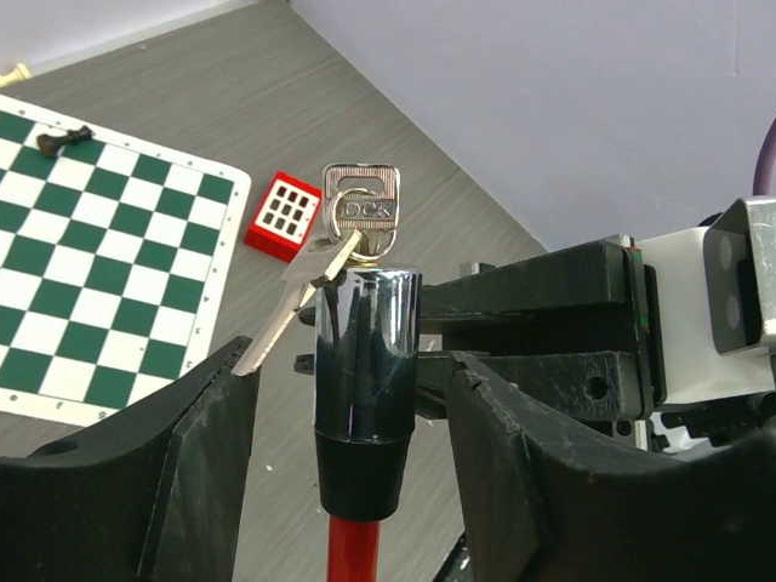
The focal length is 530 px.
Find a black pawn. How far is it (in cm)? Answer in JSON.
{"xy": [49, 142], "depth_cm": 55.2}
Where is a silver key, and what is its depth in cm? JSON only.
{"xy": [324, 255], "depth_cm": 11.9}
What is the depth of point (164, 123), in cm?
64.3
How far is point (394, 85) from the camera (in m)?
0.826
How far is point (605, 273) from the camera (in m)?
0.178
